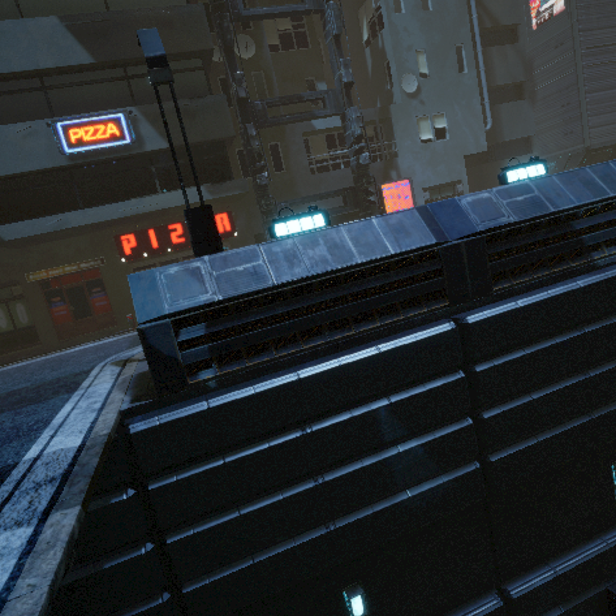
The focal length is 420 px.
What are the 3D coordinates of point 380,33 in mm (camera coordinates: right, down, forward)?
(3513, -13347, 20668)

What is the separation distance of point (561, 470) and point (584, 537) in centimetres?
185

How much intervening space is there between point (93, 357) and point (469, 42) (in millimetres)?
22572

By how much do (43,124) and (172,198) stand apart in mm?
4539

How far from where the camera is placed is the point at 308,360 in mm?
7247

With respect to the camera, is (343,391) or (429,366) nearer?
(343,391)

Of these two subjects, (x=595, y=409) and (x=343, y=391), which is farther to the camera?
(x=595, y=409)

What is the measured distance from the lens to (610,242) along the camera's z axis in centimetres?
940

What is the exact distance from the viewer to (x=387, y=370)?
7.26m

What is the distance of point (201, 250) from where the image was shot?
8789mm

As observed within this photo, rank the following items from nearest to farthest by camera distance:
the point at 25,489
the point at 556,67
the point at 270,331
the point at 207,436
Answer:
the point at 25,489
the point at 207,436
the point at 270,331
the point at 556,67

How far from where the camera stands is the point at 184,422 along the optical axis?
6268 millimetres

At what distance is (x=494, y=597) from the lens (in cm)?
870

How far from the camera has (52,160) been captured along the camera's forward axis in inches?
538

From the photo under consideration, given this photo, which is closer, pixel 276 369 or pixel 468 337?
pixel 276 369

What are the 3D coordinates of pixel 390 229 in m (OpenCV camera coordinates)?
(1.54, -1.47, 7.96)

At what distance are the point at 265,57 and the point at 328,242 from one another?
14.7 metres

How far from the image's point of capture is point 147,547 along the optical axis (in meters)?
6.30

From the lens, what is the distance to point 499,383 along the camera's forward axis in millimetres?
8026

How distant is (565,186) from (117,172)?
44.3ft

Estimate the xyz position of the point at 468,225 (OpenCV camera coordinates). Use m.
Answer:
(3.12, -1.60, 8.29)

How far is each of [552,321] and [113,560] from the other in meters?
8.76

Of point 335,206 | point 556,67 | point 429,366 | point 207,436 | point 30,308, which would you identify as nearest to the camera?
point 207,436
